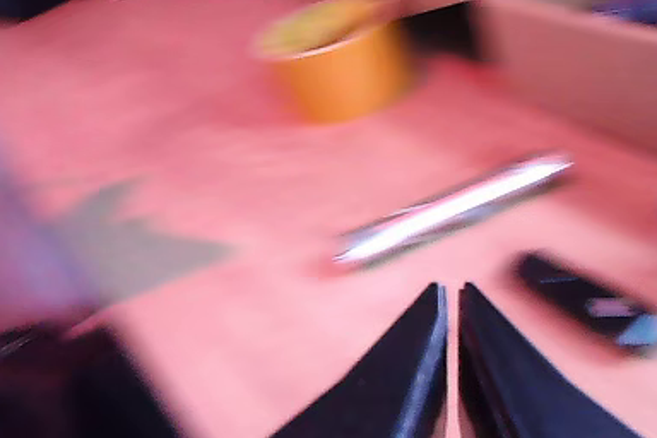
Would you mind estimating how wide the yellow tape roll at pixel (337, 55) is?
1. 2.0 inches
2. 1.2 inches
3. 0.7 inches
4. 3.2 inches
4. 3.2 inches
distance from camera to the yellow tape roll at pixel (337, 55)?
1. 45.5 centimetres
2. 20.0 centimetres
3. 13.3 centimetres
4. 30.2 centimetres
1. 45.5 centimetres
